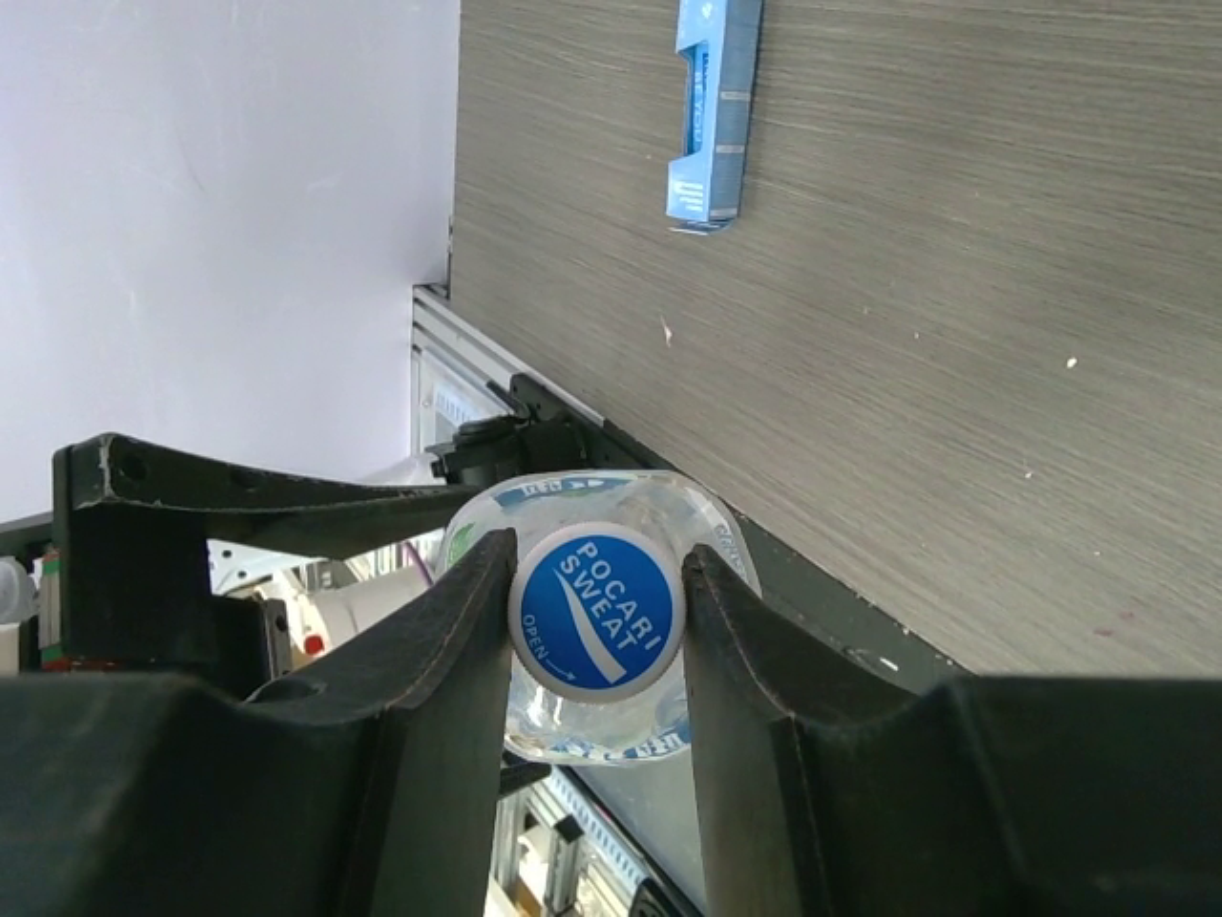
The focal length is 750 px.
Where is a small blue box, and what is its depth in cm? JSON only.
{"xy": [718, 29], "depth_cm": 42.9}
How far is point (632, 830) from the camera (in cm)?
77.3
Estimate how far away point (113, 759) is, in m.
0.033
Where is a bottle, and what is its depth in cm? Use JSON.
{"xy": [604, 535], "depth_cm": 12.5}
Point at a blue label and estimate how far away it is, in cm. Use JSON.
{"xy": [596, 597], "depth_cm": 12.3}
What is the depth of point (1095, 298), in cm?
34.6
